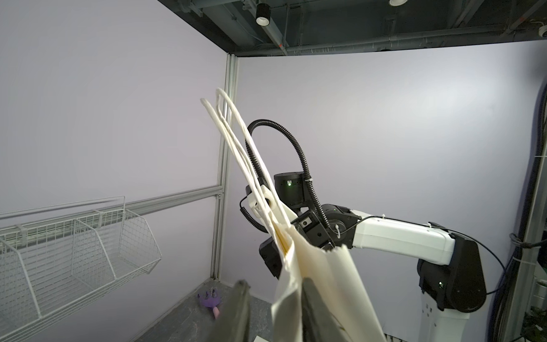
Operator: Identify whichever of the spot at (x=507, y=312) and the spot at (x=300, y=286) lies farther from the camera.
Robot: The spot at (x=507, y=312)
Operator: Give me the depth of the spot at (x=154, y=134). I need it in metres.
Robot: 0.625m
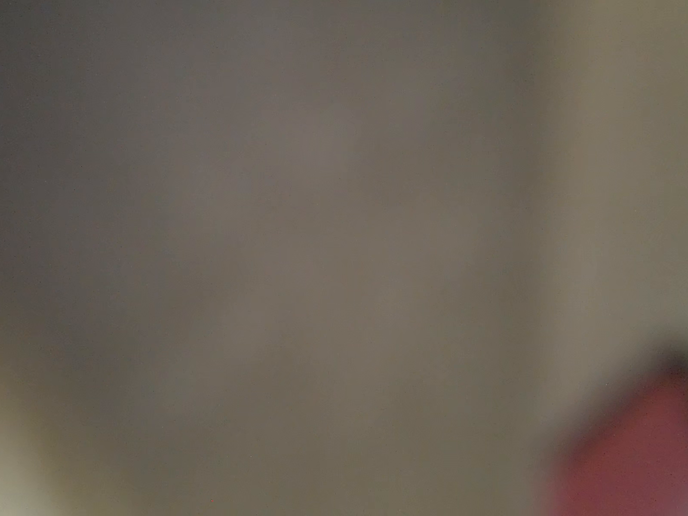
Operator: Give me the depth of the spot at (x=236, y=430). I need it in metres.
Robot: 0.024m
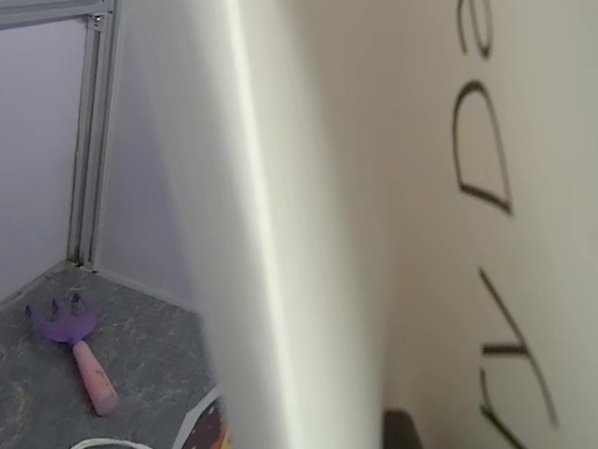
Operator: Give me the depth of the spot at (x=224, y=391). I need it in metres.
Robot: 0.066m
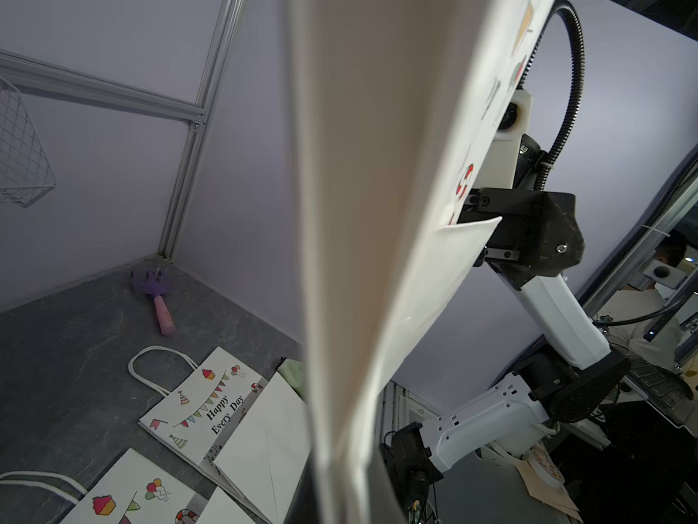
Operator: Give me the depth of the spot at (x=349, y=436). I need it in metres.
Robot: 0.078m
